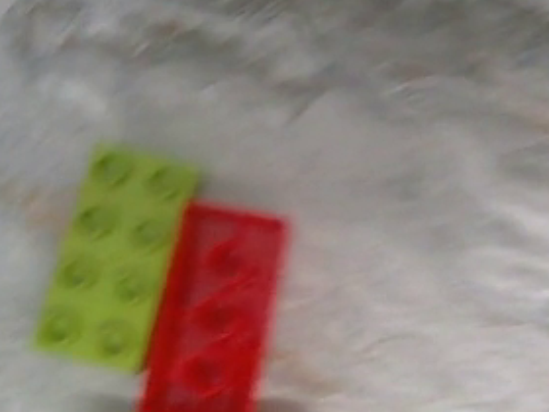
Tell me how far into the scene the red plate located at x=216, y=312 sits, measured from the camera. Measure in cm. 23 cm
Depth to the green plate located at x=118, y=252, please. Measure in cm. 24 cm
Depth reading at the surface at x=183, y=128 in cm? 26 cm
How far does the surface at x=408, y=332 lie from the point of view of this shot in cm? 25 cm
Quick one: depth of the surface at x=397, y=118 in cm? 26 cm
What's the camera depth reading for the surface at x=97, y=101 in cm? 26 cm
